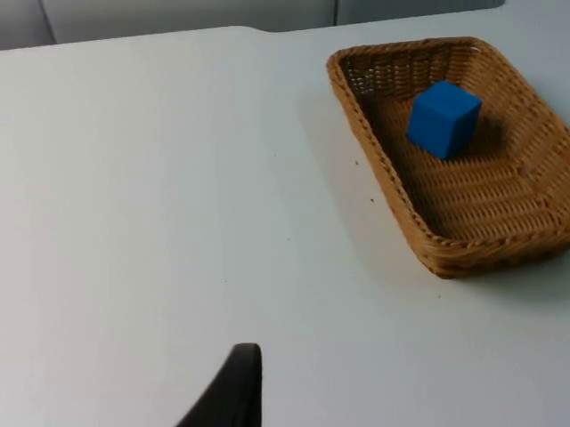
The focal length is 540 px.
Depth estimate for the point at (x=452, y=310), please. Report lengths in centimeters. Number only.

46

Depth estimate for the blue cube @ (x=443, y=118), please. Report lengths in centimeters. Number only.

54

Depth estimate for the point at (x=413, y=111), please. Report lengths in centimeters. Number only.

56

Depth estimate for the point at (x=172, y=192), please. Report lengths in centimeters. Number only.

54

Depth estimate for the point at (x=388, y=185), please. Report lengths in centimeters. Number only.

48

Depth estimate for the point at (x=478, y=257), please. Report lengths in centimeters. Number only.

43

